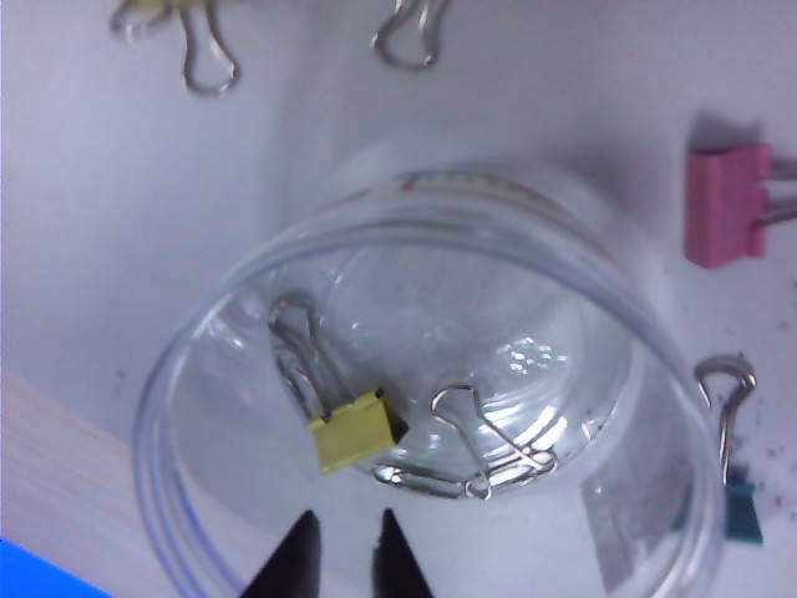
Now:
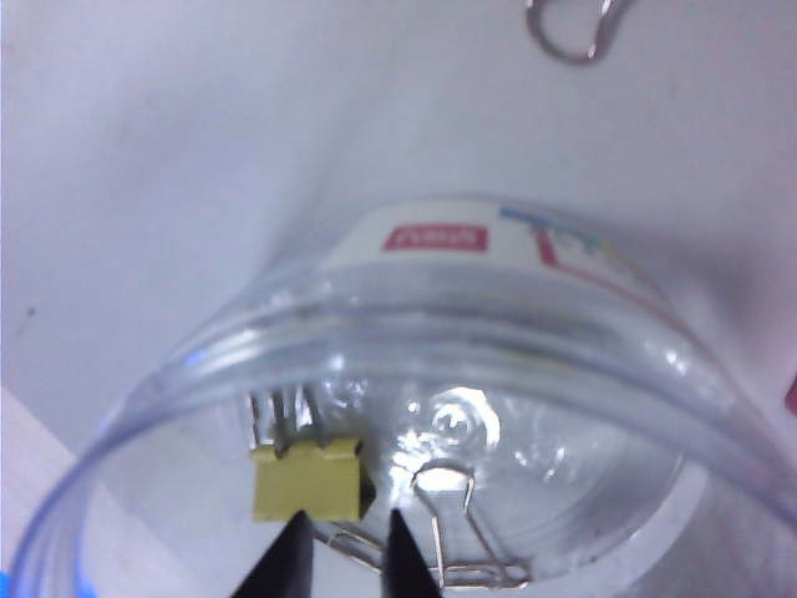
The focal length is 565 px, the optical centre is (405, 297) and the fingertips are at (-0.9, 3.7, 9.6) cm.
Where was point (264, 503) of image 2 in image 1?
[326, 459]
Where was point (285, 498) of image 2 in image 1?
[341, 450]
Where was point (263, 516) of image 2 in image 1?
[328, 469]
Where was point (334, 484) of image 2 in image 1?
[371, 426]
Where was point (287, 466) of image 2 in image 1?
[333, 426]
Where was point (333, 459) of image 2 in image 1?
[362, 406]
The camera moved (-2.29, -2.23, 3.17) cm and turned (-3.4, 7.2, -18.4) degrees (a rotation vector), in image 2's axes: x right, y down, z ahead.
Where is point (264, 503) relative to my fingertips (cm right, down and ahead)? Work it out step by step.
Match in image 1: (326, 459)
Lens distortion: small
Corrected for the turn = (326, 459) rotated by (3.4, -7.2, 18.4) degrees = (212, 383)
Parallax in y = 383 - 503 = -120 px
Pixels from centre = 383 - 297 = 86 px
Depth = (focal length * move down - pixels from centre * move ahead) / parallax = (565 * (-2.23) - 86 * 3.17) / (-120) = (-1259.95 - 272.62) / (-120) = -1532.57 / (-120) = 12.8 cm
Right of the camera = (x - centre x) * depth / focal length = (264 - 405) * 12.8 / 565 = -3.2 cm
Down from the camera = (y - centre y) * depth / focal length = (503 - 297) * 12.8 / 565 = 4.7 cm
From the fingertips = (right, down, depth) - fingertips = (-3.2, 4.7, 12.8) - (-0.9, 3.7, 9.6) = (-2.3, 1.0, 3.2) cm
Between the fingers? no
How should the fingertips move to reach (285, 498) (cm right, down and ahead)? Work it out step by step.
Match in image 1: (341, 450)
Lens distortion: small
Corrected for the turn = (341, 450) rotated by (3.4, -7.2, 18.4) degrees = (229, 379)
Parallax in y = 379 - 498 = -119 px
Pixels from centre = 379 - 297 = 82 px
Depth = (focal length * move down - pixels from centre * move ahead) / parallax = (565 * (-2.23) - 82 * 3.17) / (-119) = (-1259.95 - 259.94) / (-119) = -1519.89 / (-119) = 12.8 cm
Right of the camera = (x - centre x) * depth / focal length = (285 - 405) * 12.8 / 565 = -2.7 cm
Down from the camera = (y - centre y) * depth / focal length = (498 - 297) * 12.8 / 565 = 4.6 cm
From the fingertips = (right, down, depth) - fingertips = (-2.7, 4.6, 12.8) - (-0.9, 3.7, 9.6) = (-1.8, 0.9, 3.2) cm
Between the fingers? no
